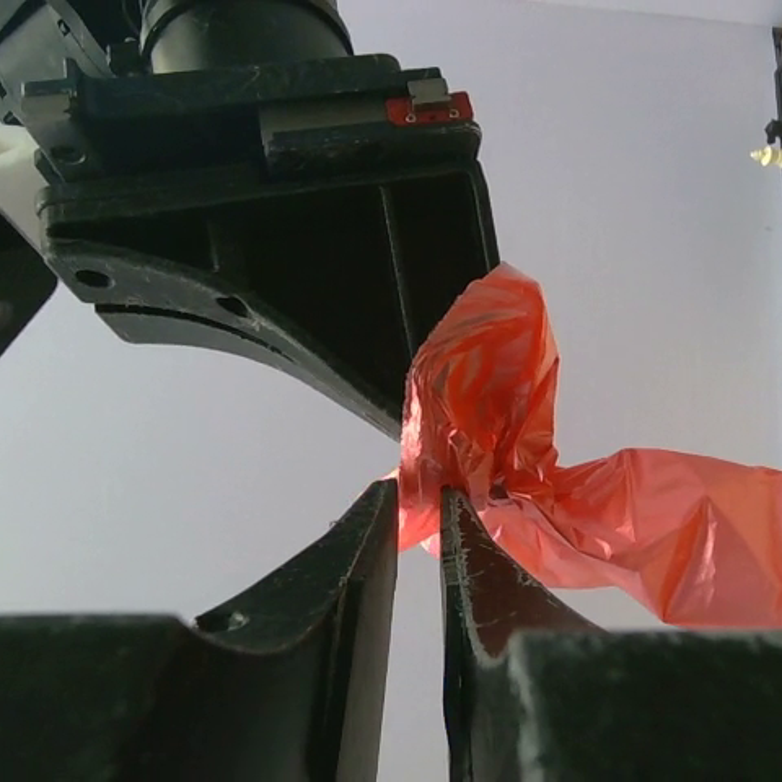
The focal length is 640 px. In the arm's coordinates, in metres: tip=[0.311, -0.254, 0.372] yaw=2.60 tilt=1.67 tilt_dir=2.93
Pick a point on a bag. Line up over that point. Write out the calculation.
Bag: at (712, 541)
Where the gripper would land: (421, 501)
Offset right in the image ≈ 0.000 m
Offset up in the image ≈ 0.010 m (measured parallel to the ground, though from here the point appears below the landing spot)
Image right, in the arm's axes = (cos(yaw), sin(yaw)) = (cos(2.60), sin(2.60)) = (-0.857, 0.516)
Image up, in the arm's axes = (-sin(yaw), cos(yaw)) = (-0.516, -0.857)
Move = offset right × image right + offset up × image up = 0.000 × (-0.857, 0.516) + 0.010 × (-0.516, -0.857) = (-0.005, -0.009) m
Goal = tip + move = (0.311, -0.254) + (-0.005, -0.009) = (0.306, -0.263) m
Distance to move = √((-0.005)² + (-0.009)²) = 0.010 m
Already lined up (within 0.02 m)? 0.010 < 0.02, so yes
